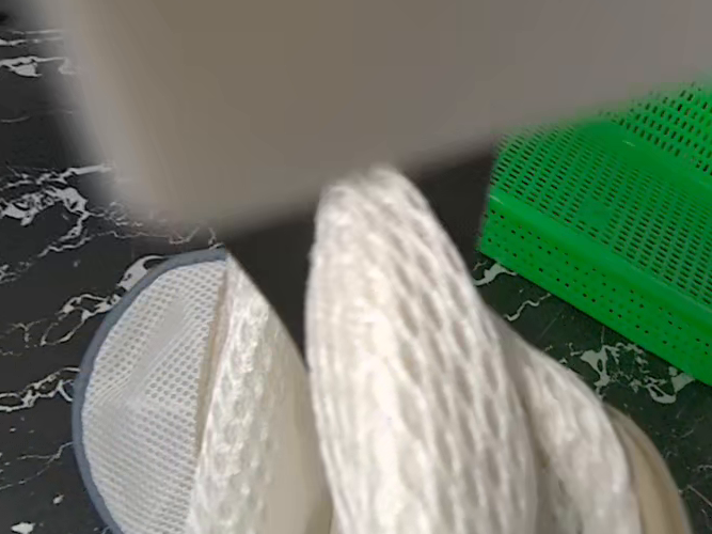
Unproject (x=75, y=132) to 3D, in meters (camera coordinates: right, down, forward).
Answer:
(-0.211, -0.098, 0.590)

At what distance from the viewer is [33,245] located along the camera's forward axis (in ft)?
1.74

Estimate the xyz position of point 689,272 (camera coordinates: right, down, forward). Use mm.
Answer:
(285, 5, 574)

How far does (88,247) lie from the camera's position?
0.53 m

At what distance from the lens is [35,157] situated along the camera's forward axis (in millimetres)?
573

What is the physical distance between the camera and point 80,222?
0.54 meters

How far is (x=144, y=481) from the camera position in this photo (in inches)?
15.34

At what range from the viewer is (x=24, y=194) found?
55.2 centimetres

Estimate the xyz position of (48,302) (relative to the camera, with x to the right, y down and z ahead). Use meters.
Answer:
(-0.195, 0.021, 0.505)

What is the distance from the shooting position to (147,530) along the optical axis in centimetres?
39.3

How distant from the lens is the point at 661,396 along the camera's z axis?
0.51 metres

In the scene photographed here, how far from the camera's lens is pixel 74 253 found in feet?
1.73
